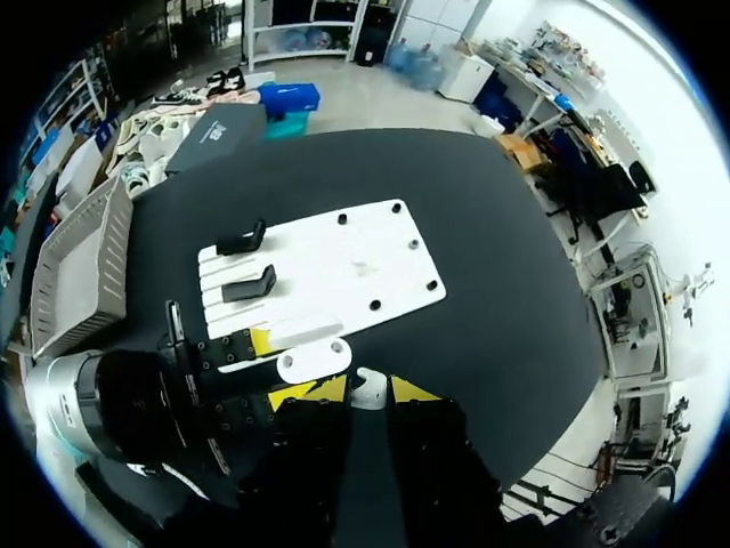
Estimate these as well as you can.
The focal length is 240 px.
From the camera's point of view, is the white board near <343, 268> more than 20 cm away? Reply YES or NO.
YES.
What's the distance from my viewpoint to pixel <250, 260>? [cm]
26.9 cm.
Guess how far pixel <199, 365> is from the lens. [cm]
13.1 cm.
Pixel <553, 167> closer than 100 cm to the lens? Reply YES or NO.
NO.
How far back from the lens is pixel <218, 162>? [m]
0.315 m.
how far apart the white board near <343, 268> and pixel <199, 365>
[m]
0.197 m.
